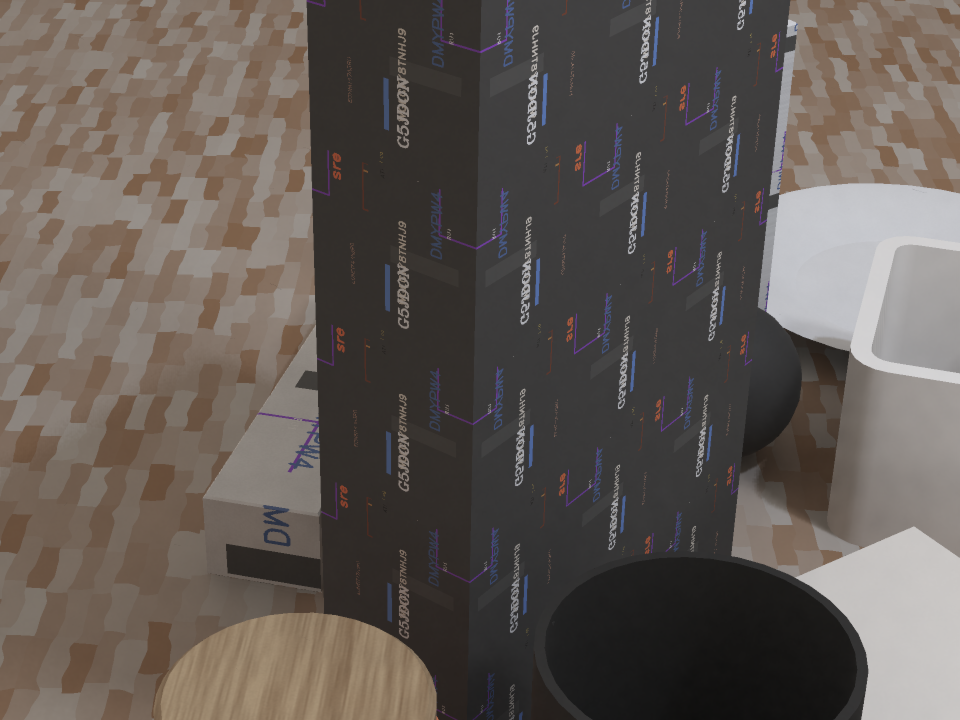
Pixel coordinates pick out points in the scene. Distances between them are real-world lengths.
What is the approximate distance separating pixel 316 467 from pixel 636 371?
0.530 ft

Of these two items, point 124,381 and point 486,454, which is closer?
point 486,454

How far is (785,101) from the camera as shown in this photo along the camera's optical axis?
787mm

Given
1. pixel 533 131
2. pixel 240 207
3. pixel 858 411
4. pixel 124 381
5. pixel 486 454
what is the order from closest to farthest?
pixel 533 131, pixel 486 454, pixel 858 411, pixel 124 381, pixel 240 207

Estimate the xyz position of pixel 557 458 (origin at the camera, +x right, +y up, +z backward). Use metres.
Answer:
(0.024, -0.030, -0.582)

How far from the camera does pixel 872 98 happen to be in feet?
3.71

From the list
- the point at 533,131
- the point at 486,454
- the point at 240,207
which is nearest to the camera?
the point at 533,131

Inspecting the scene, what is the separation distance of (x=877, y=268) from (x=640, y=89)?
0.831 ft

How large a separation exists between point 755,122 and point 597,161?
0.10 metres

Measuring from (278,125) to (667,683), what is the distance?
1.891 feet

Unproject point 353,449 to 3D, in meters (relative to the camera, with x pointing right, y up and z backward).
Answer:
(-0.038, -0.027, -0.570)

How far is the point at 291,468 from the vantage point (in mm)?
716

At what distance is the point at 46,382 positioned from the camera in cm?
83.5

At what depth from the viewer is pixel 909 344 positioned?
814 mm

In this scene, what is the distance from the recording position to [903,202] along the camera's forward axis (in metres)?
0.98

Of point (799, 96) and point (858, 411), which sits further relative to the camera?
point (799, 96)

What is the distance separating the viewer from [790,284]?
91.5cm

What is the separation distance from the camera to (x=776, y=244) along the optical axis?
940 millimetres

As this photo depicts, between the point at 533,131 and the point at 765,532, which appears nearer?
the point at 533,131

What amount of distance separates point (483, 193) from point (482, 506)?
0.334 feet

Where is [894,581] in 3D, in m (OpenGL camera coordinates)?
(0.145, -0.078, -0.667)

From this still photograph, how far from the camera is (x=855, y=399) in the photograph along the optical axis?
2.346ft

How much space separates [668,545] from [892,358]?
19.6 centimetres
